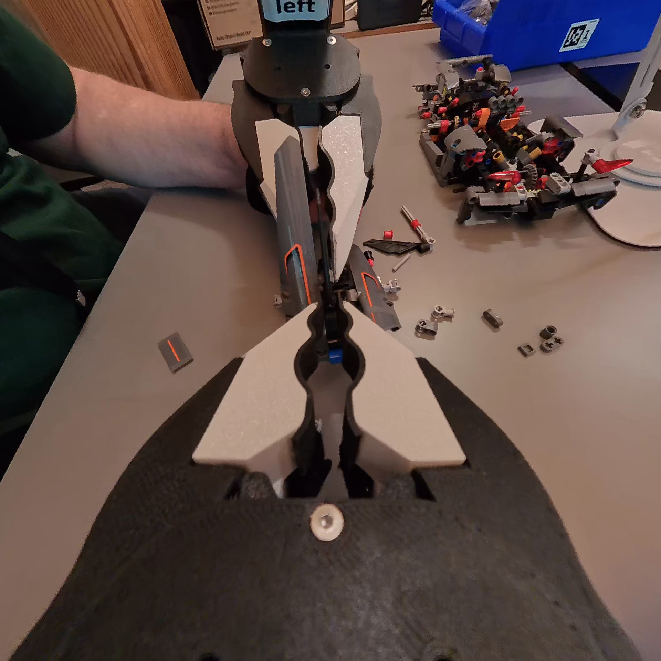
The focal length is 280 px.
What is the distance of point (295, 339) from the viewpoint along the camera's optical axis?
0.337ft

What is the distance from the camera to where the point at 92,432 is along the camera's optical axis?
19.0 cm

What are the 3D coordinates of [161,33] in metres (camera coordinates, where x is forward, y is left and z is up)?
(0.576, 0.351, 0.616)

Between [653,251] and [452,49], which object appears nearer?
[653,251]

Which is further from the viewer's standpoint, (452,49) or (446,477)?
(452,49)

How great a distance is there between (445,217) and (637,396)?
0.201m

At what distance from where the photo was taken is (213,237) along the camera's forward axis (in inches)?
11.30

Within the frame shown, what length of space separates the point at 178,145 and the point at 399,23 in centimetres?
60.5

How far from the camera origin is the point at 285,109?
0.556ft

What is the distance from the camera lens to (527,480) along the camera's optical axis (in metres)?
0.060

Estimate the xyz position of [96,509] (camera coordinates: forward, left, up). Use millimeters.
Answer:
(166, 140, -107)

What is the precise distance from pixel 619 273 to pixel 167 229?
421 mm

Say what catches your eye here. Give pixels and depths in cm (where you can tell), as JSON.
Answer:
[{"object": "grey panel sub-assembly", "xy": [293, 229], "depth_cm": 14.5}, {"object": "partly built car model", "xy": [500, 160]}, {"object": "forearm", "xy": [150, 143], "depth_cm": 29.0}, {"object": "blue pin", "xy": [334, 354], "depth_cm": 15.2}, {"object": "black blade", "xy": [393, 246], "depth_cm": 25.7}]

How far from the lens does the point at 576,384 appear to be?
0.596 ft

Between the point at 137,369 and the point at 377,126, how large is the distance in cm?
24.0

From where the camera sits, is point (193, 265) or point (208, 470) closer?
point (208, 470)

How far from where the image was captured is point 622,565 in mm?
135

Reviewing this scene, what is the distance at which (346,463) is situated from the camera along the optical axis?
167 millimetres
